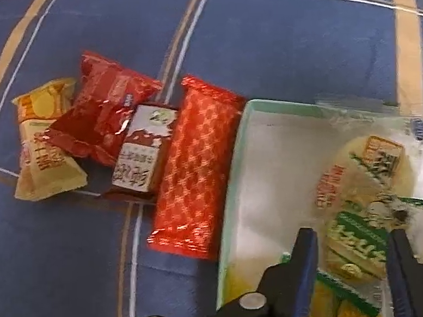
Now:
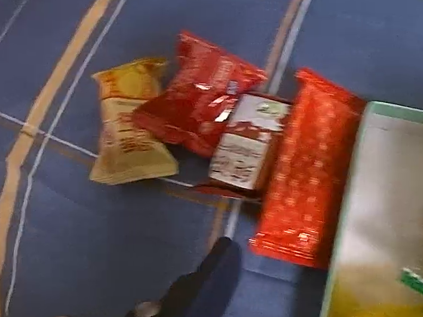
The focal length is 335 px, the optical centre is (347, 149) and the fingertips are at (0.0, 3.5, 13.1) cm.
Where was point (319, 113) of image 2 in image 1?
[204, 115]
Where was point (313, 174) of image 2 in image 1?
[200, 173]
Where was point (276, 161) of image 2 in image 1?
[166, 164]
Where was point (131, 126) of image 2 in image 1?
[45, 144]
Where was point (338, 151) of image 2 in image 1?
[222, 149]
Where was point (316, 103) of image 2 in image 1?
[200, 107]
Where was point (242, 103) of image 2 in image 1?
[137, 113]
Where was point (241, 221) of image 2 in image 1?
[144, 222]
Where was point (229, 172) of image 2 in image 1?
[128, 178]
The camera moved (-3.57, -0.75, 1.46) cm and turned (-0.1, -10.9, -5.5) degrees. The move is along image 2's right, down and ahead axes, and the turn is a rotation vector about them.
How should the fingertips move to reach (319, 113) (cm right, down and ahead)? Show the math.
Match in image 1: (204, 115)
Lens distortion: too large to triangulate
Depth by eye ≈ 21.0 cm
Right of the camera = (x - centre x) · depth / focal length = (319 - 347) · 21.0 / 335 = -1.8 cm
Down from the camera = (y - centre y) · depth / focal length = (113 - 149) · 21.0 / 335 = -2.3 cm
Offset = (right, down, depth) - fingertips = (-1.8, -2.3, 21.0) - (0.0, 3.5, 13.1) = (-1.8, -5.8, 7.9) cm
Would the fingertips close on that exact spot? no
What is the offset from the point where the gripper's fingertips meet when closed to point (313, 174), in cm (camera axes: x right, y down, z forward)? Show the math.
Match in image 1: (200, 173)
Lens distortion: too large to triangulate
Depth by eye ≈ 20.0 cm
Right of the camera = (x - centre x) · depth / focal length = (313 - 347) · 20.0 / 335 = -2.0 cm
Down from the camera = (y - centre y) · depth / focal length = (174 - 149) · 20.0 / 335 = 1.5 cm
Offset = (right, down, depth) - fingertips = (-2.0, 1.5, 20.0) - (0.0, 3.5, 13.1) = (-2.0, -2.0, 6.9) cm
Would the fingertips close on that exact spot? no
